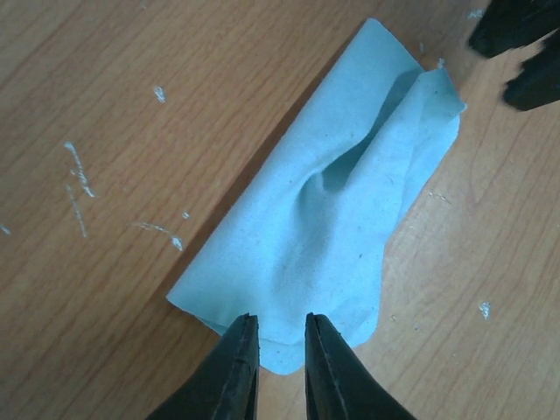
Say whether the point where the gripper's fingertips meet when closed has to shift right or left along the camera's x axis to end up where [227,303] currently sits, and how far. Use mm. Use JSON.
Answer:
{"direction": "left", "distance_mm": 18}

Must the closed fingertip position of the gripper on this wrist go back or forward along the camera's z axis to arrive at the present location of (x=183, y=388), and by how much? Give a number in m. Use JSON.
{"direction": "back", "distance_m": 0.037}

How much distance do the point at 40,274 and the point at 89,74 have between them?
0.228ft

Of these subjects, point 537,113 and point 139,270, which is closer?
point 139,270

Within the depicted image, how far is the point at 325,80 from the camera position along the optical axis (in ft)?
0.436

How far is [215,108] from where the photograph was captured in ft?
0.416

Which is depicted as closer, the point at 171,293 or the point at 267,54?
the point at 171,293

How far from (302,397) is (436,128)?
117mm

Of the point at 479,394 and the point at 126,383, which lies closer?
the point at 126,383

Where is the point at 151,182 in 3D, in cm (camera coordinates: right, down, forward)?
(-4.4, -1.0, 11.9)

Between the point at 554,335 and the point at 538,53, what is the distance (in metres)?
0.119

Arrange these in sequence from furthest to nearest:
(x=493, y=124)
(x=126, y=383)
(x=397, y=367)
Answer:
(x=493, y=124) → (x=397, y=367) → (x=126, y=383)

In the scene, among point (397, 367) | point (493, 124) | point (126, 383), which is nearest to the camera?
point (126, 383)

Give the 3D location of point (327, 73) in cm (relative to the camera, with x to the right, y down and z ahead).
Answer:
(2.1, -5.6, 13.8)

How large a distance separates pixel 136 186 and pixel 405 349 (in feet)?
0.385

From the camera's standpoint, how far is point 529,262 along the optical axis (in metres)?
0.149

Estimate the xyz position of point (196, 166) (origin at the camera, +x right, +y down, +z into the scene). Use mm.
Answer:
(-29, -16, 123)

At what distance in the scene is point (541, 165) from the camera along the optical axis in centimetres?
15.6

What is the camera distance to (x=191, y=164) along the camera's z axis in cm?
12.3

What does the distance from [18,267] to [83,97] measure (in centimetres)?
6.0

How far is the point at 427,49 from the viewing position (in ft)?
0.491

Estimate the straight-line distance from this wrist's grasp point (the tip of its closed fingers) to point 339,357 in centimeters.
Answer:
2.9

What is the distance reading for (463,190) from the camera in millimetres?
146

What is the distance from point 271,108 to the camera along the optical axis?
13.1 cm

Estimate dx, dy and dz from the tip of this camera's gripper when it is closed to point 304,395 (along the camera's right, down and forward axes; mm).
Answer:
(8, 31, 27)

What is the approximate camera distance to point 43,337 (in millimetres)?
107

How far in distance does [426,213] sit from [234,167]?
8.0 cm
